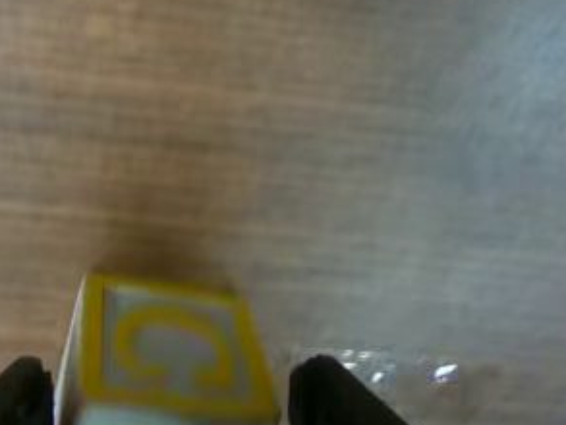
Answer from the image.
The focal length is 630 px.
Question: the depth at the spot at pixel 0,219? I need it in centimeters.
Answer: about 9.8 cm

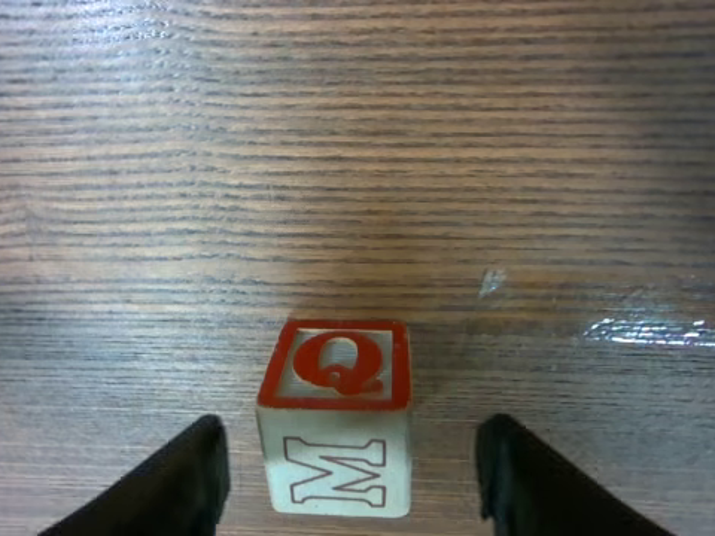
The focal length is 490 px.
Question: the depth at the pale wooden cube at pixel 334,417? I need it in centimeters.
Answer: about 8.8 cm

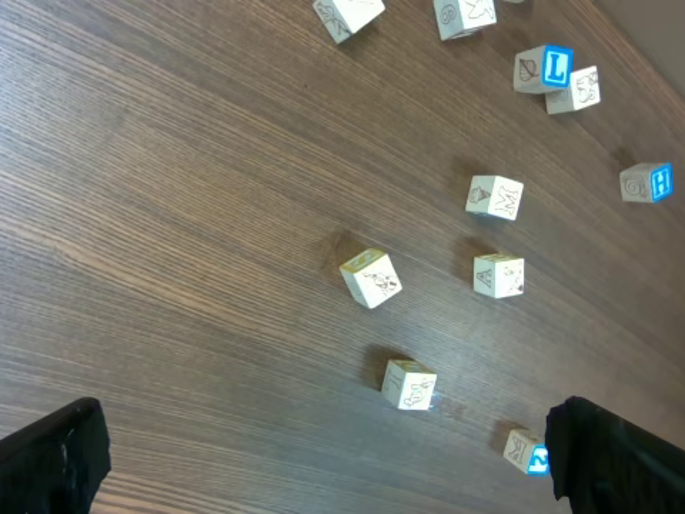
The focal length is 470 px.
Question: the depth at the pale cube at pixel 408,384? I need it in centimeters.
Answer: about 35.7 cm

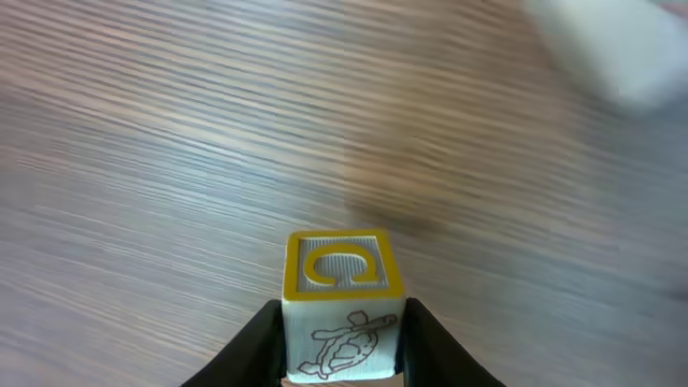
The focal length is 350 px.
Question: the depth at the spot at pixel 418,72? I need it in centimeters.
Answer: about 10.0 cm

